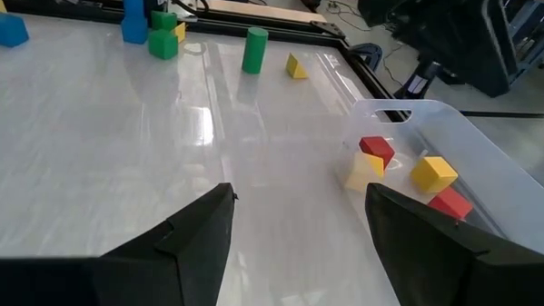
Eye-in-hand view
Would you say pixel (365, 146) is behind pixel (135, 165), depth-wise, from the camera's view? yes
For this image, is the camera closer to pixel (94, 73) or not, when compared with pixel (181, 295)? no
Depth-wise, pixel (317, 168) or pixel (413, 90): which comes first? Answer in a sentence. Between pixel (317, 168) and pixel (413, 90), the lens is nearest to pixel (317, 168).
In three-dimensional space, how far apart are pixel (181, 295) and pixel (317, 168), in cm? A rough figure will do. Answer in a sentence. The vector from pixel (181, 295) to pixel (317, 168) has a length of 29 centimetres.
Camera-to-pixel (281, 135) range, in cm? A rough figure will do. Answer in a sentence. The distance from the camera to pixel (281, 135) is 37 centimetres.
